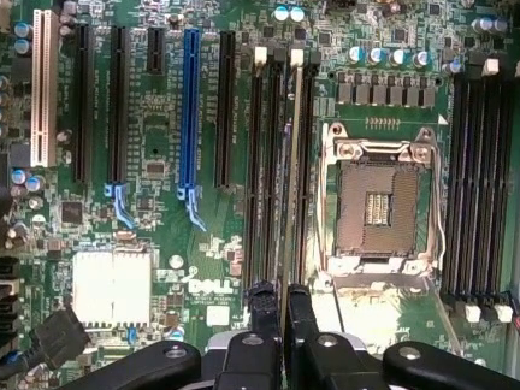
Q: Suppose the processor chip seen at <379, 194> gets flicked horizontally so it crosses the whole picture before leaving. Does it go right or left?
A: left
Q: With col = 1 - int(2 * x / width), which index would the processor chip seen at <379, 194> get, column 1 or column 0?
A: column 0
